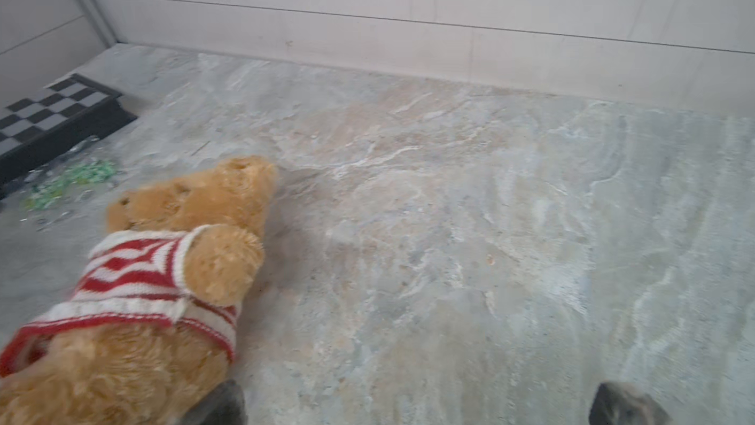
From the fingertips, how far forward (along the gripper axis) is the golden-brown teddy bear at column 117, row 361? 8.7cm.
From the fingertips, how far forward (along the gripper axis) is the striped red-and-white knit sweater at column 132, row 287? 12.2cm.
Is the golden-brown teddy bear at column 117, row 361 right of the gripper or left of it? Left.
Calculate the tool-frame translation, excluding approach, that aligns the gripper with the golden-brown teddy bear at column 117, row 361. 16.8cm to the left / 8.6cm down.
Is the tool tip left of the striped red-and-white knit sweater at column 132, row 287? No.
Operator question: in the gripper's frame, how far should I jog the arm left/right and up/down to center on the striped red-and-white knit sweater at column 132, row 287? 17.6cm to the left / 6.4cm down.
